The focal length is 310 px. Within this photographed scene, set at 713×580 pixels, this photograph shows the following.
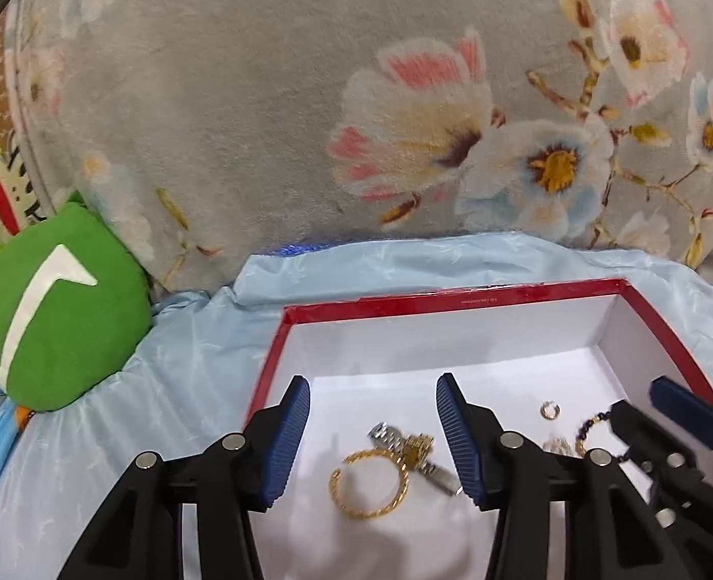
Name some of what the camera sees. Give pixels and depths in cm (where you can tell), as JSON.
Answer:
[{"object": "dark bead bracelet", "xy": [593, 427]}, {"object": "gold bangle", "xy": [369, 483]}, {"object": "red-rimmed white box", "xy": [453, 299], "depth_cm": 24.5}, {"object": "small ring", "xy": [550, 409]}, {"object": "pale blue cloth", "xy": [193, 366], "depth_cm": 31.6}, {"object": "watch", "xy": [412, 450], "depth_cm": 21.9}]

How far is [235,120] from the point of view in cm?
28.3

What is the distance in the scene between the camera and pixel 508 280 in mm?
330

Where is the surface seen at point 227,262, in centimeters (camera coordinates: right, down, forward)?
(-17.9, -3.9, 40.9)

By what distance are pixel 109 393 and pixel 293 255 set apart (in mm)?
323

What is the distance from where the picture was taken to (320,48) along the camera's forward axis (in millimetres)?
230

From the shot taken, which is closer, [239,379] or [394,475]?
[394,475]

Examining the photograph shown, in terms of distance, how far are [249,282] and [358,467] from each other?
0.259 m

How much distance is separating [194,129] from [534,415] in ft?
1.470

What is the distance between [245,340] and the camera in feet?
1.139

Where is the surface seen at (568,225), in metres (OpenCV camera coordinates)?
(0.284, -0.090, 0.346)

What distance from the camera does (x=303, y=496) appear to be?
201mm

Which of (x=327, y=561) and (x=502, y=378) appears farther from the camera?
(x=502, y=378)

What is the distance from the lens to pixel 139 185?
0.322 metres

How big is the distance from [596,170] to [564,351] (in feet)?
0.751

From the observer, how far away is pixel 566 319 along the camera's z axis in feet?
0.818

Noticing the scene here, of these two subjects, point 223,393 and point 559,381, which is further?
point 223,393

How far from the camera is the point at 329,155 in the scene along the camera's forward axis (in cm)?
31.5
